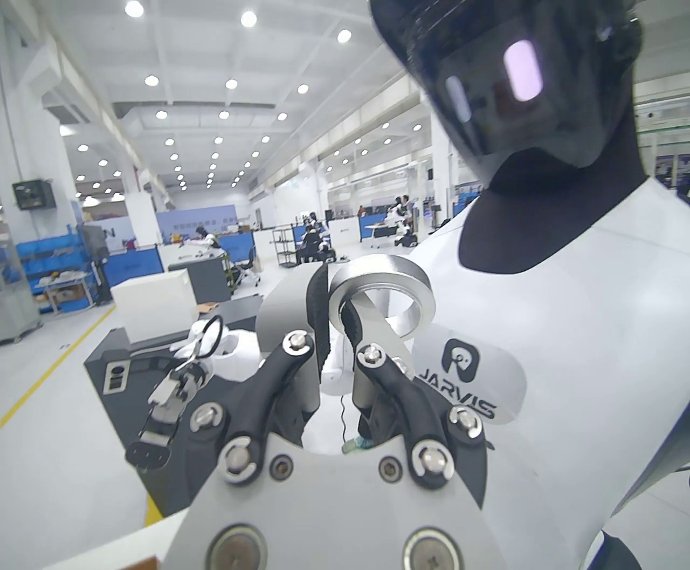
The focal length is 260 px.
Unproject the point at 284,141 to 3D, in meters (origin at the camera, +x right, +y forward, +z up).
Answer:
(-1.503, 7.365, 4.258)

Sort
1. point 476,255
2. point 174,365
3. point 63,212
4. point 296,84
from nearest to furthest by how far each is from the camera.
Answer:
1. point 476,255
2. point 174,365
3. point 63,212
4. point 296,84

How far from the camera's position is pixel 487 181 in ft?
0.82

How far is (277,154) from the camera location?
740.3 centimetres

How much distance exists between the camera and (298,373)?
83 millimetres

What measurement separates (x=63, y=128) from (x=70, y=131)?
0.13 meters

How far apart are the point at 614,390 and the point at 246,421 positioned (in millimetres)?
209

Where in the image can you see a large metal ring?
(380, 266)

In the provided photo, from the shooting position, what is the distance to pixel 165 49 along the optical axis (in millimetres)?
4124

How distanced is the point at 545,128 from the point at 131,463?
1.995ft

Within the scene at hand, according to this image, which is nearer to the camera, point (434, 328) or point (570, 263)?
point (570, 263)

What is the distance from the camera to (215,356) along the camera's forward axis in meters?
0.51

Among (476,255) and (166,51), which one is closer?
(476,255)

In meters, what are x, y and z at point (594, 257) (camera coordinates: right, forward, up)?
(0.183, 0.171, 0.022)

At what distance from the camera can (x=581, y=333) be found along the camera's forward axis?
16.0 cm

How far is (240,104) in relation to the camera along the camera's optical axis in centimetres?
628.0

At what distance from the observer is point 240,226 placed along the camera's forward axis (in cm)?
668.0

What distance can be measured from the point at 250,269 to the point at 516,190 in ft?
19.57
